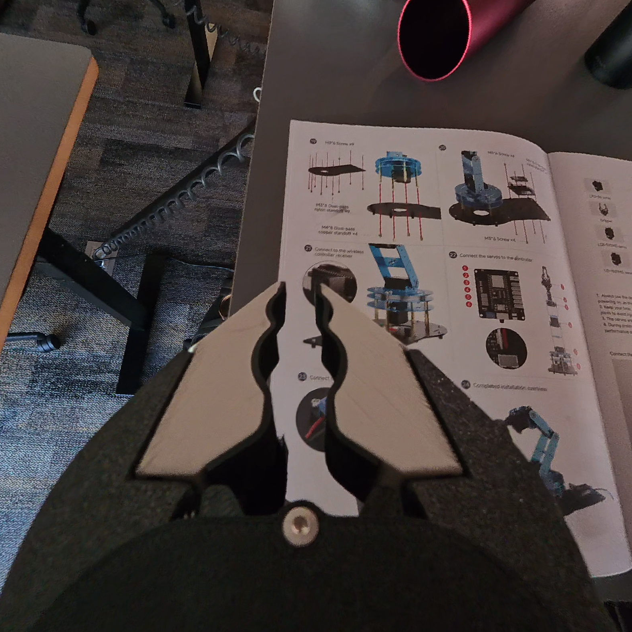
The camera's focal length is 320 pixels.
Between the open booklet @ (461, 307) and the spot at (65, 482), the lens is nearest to the spot at (65, 482).
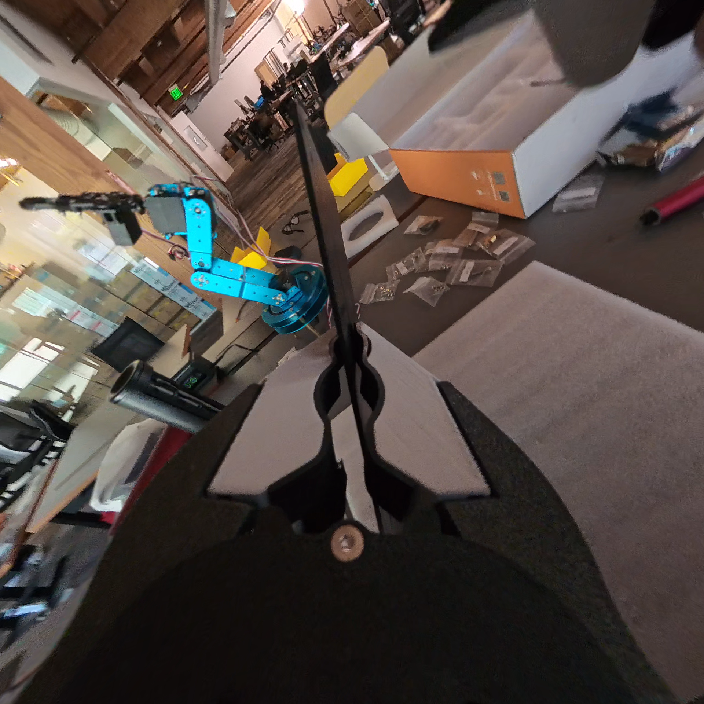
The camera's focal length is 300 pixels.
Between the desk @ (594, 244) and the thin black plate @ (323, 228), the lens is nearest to the thin black plate.
